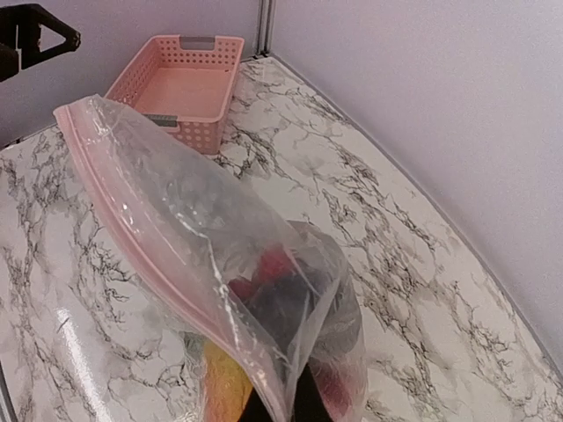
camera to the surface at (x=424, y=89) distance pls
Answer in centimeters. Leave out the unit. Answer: 42.9
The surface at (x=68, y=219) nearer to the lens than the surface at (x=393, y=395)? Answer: no
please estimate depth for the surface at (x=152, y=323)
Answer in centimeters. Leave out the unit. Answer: 32.6
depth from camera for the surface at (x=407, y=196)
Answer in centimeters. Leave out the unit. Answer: 48.3
